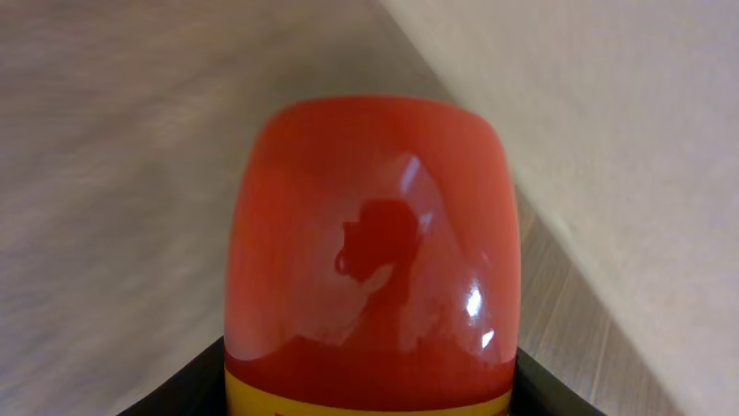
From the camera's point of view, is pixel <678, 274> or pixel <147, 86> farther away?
I think pixel <678, 274>.
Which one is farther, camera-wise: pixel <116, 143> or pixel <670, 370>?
Pixel <670, 370>.
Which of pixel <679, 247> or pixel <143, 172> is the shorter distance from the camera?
pixel <143, 172>
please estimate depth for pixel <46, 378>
I'd estimate 12.0 centimetres.
